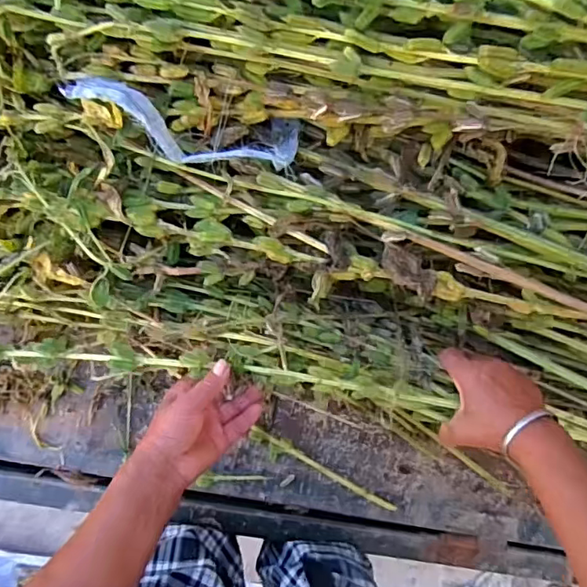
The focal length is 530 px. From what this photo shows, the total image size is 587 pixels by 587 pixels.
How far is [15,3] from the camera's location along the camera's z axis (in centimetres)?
42.6

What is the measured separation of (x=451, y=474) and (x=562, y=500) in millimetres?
322

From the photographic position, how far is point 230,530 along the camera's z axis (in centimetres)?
69.9

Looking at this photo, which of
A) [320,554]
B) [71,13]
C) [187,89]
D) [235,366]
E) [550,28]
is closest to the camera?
[550,28]

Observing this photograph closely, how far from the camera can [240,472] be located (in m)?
0.68

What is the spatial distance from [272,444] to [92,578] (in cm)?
32.1

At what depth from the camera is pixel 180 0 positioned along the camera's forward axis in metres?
0.40

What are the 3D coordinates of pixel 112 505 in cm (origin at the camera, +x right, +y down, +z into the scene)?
(-14.2, 16.6, 42.0)

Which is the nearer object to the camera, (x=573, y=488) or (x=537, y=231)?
(x=573, y=488)

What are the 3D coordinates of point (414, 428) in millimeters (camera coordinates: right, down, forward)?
(159, 178, 694)

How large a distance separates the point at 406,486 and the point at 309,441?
0.14 meters

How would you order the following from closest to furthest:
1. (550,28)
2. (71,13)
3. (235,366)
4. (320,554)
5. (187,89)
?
(550,28)
(71,13)
(187,89)
(235,366)
(320,554)

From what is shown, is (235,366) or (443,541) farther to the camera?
(443,541)

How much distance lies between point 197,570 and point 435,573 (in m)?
0.81

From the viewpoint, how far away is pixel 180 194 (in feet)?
1.73

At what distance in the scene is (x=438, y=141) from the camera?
486 mm

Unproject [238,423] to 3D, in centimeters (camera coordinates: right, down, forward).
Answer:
(-5.4, 12.8, 52.6)

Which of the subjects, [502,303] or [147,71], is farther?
[502,303]

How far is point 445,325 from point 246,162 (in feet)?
0.92

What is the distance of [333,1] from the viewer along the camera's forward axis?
393 mm

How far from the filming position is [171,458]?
460 mm

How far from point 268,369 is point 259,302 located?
0.236 ft

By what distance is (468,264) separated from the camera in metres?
0.50
